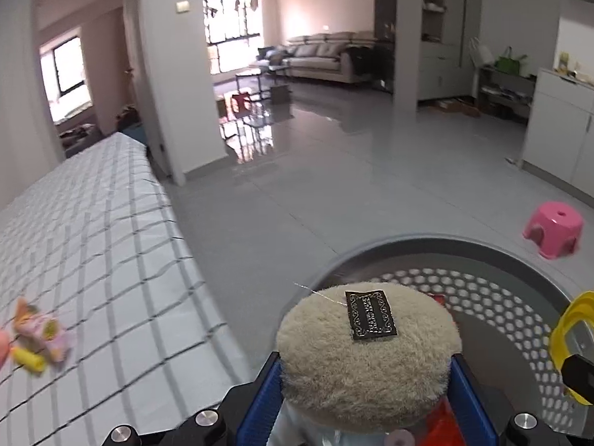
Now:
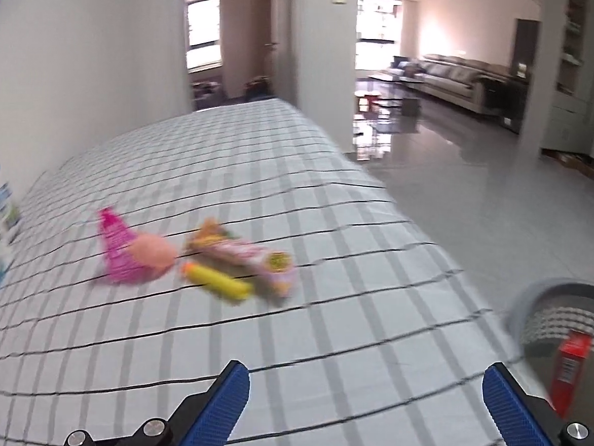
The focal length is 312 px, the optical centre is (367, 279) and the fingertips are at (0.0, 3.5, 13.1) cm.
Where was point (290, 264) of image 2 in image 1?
[58, 329]
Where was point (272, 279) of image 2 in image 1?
[49, 348]
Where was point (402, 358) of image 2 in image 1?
[135, 403]
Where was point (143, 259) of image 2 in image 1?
out of view
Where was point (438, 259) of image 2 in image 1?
[185, 275]
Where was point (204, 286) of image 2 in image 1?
[23, 365]
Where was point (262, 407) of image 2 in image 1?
out of view
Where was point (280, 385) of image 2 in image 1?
out of view
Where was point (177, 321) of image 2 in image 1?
[11, 404]
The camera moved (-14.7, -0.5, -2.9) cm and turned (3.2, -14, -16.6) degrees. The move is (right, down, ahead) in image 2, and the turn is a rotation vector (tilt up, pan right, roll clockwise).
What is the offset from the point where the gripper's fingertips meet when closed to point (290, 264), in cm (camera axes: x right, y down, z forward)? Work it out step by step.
In image 1: (58, 329)
Lens distortion: too large to triangulate
Depth by eye ≈ 23.8 cm
Right of the camera = (x - centre x) · depth / focal length = (290 - 367) · 23.8 / 312 = -5.9 cm
Down from the camera = (y - centre y) · depth / focal length = (264 - 279) · 23.8 / 312 = -1.1 cm
Offset = (right, down, depth) - fingertips = (-5.9, -1.1, 23.8) - (0.0, 3.5, 13.1) = (-5.9, -4.6, 10.7) cm
Between the fingers? no
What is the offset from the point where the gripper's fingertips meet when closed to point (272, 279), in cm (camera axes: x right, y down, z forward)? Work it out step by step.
In image 1: (49, 348)
Lens distortion: too large to triangulate
Depth by eye ≈ 22.8 cm
Right of the camera ≈ -7.2 cm
Down from the camera ≈ 0.0 cm
Offset = (right, down, depth) - fingertips = (-7.2, 0.0, 22.8) - (0.0, 3.5, 13.1) = (-7.2, -3.5, 9.7) cm
Between the fingers? no
